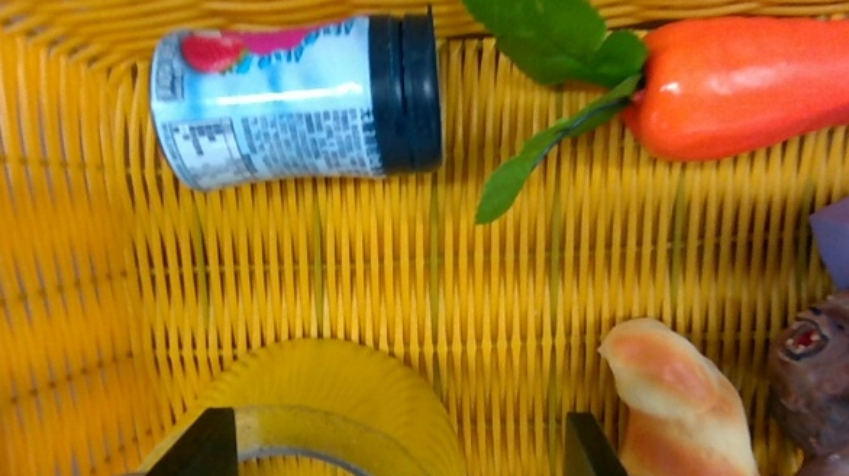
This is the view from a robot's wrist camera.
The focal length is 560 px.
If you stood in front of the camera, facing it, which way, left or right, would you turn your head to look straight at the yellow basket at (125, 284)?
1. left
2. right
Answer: 2. right
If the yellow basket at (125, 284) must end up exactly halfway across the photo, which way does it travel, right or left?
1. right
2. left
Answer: 1. right
